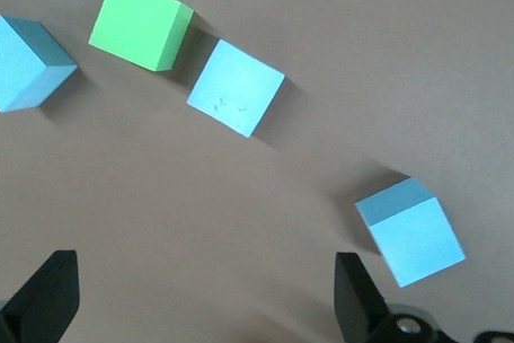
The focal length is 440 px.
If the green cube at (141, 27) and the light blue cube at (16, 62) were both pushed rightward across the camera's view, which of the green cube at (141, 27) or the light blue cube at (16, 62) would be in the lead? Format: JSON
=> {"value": "the green cube"}
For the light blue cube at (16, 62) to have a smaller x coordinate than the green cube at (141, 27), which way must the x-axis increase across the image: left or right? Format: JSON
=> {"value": "right"}
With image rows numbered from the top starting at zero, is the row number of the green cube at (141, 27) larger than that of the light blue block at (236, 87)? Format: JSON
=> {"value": "no"}
